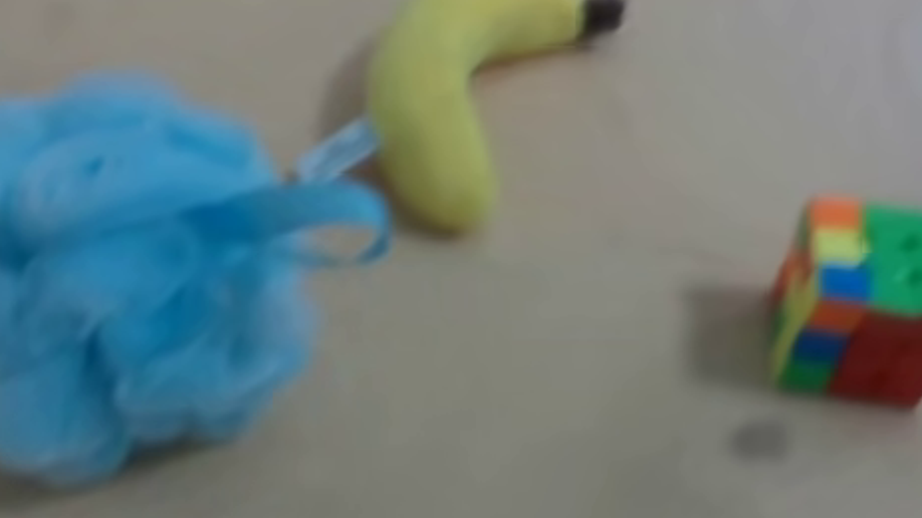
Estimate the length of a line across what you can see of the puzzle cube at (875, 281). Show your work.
Physical size ≈ 7.3 cm
Endpoints: (857, 399), (887, 208)
Size in pixels = √((887 - 857)² + (399 - 208)²) = 193 px
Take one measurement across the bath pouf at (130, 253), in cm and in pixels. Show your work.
Physical size ≈ 13.8 cm
Endpoints: (19, 474), (204, 110)
Size in pixels = √((204 - 19)² + (474 - 110)²) = 408 px
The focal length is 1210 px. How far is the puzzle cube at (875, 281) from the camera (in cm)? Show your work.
Depth = focal length · physical size / size in pixels = 1210 · 7.3 / 193 = 45.8 cm
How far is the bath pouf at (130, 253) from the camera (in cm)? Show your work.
Depth = focal length · physical size / size in pixels = 1210 · 13.8 / 408 = 40.9 cm
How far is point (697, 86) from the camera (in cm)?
59.4
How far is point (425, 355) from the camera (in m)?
0.48
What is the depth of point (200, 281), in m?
0.40
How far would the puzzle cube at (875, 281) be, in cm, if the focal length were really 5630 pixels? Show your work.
Depth = focal length · physical size / size in pixels = 5630 · 7.3 / 193 = 212.9 cm
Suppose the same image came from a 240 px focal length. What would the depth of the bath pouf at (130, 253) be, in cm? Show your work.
Depth = focal length · physical size / size in pixels = 240 · 13.8 / 408 = 8.1 cm
